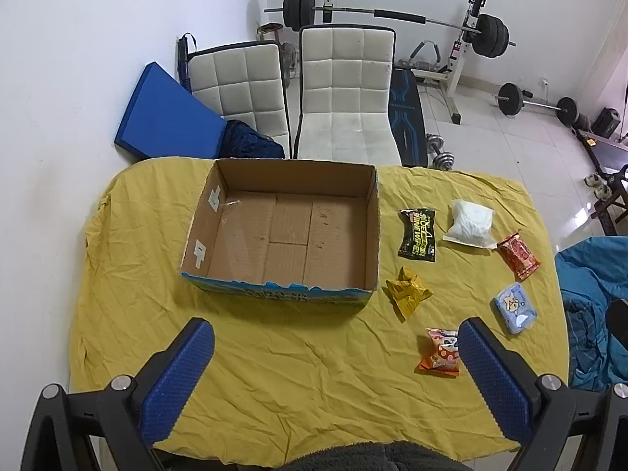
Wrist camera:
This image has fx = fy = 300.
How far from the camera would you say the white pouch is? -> About 0.571 m
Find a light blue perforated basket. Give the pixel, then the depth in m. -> I can't find the light blue perforated basket in this picture.
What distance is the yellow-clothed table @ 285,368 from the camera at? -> About 0.463 m
